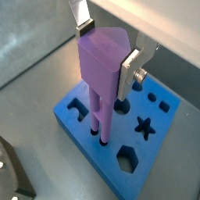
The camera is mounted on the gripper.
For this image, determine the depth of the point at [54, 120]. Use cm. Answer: 34.1 centimeters
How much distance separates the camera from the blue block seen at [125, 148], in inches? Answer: 10.5 inches
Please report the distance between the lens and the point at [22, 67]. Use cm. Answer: 42.4 centimeters
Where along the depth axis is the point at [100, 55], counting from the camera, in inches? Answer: 4.7 inches
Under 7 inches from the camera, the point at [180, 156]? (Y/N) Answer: N
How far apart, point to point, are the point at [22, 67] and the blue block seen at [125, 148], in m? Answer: 0.397 meters
